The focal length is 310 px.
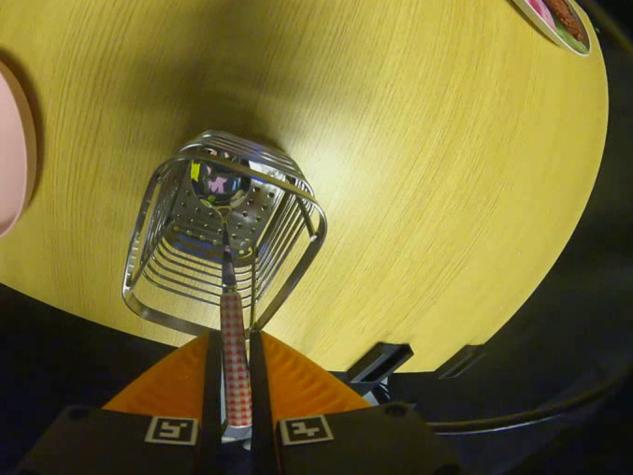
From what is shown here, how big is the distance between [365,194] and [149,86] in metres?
0.179

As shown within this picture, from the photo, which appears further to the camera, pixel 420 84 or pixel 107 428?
pixel 420 84

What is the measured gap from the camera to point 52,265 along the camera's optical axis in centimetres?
21.7

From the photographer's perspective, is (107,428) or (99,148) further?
(99,148)

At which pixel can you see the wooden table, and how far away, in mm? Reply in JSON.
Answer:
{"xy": [381, 151], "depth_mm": 210}

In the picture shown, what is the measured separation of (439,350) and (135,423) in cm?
39.2

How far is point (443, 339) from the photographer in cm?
35.1

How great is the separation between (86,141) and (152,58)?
0.088 meters

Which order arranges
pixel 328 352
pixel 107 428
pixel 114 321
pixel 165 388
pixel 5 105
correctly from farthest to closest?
pixel 328 352 → pixel 114 321 → pixel 5 105 → pixel 165 388 → pixel 107 428

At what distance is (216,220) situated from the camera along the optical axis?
20.8 cm

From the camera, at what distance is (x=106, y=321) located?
0.262 meters

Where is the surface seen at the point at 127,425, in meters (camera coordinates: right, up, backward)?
(-0.045, -0.060, -0.055)

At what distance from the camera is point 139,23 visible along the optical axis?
0.433 ft

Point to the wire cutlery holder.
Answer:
[263,224]

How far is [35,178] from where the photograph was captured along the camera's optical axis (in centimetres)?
17.0

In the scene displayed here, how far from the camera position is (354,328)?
306mm

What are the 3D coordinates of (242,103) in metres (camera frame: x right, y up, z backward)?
(-0.044, 0.101, -0.178)

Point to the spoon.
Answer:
(231, 282)

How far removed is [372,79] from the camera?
0.181 m

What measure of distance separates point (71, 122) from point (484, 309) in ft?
1.554
